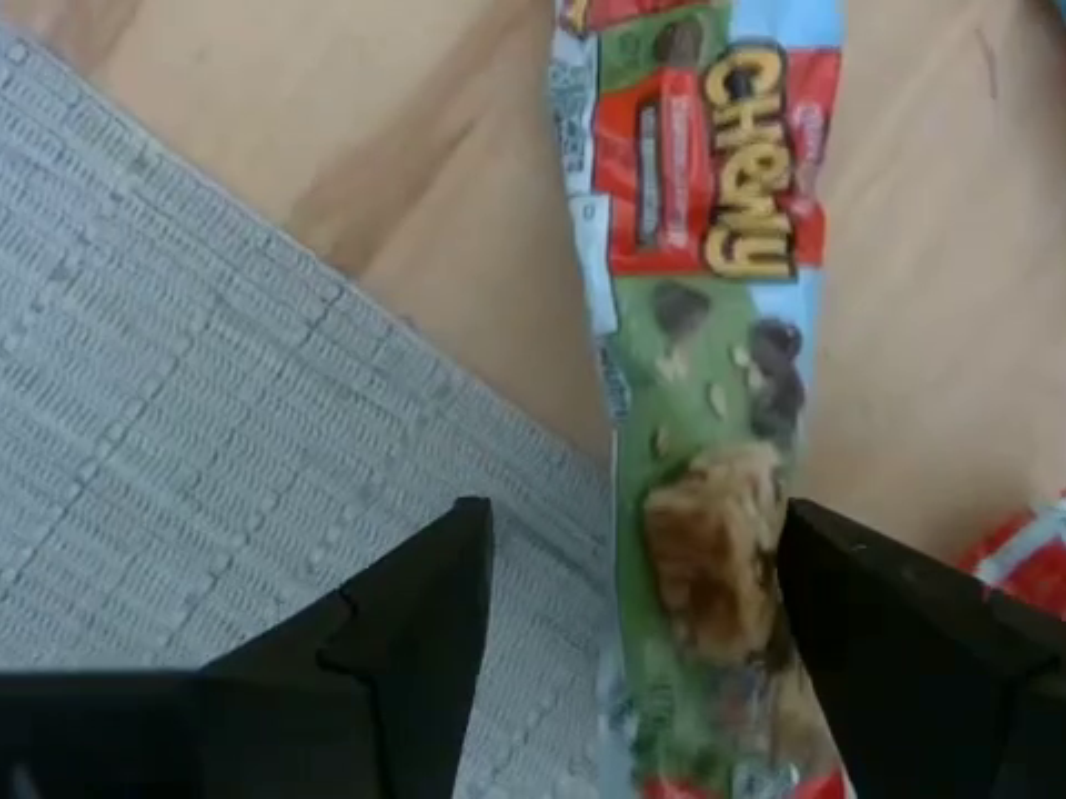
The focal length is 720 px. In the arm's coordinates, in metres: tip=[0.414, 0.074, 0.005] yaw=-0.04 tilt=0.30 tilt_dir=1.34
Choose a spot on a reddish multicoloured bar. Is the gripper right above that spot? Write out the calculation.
Reddish multicoloured bar: at (709, 380)
Where the gripper would land: (635, 526)
Gap right in the picture ≈ 0.007 m
Gap up in the picture ≈ 0.023 m
Picture right, in the arm's axes = (cos(yaw), sin(yaw)) = (cos(-0.04), sin(-0.04)) = (0.999, -0.040)
Picture up, in the arm's axes = (-sin(yaw), cos(yaw)) = (0.040, 0.999)
Move = gap right × picture right + gap up × picture up = 0.007 × (0.999, -0.040) + 0.023 × (0.040, 0.999) = (0.008, 0.023) m
New position = tip + move = (0.414, 0.074) + (0.008, 0.023) = (0.422, 0.097) m
Distance to move = √(0.008² + 0.023²) = 0.024 m
Lined up (within 0.02 m)? 0.024 ≥ 0.02, so no
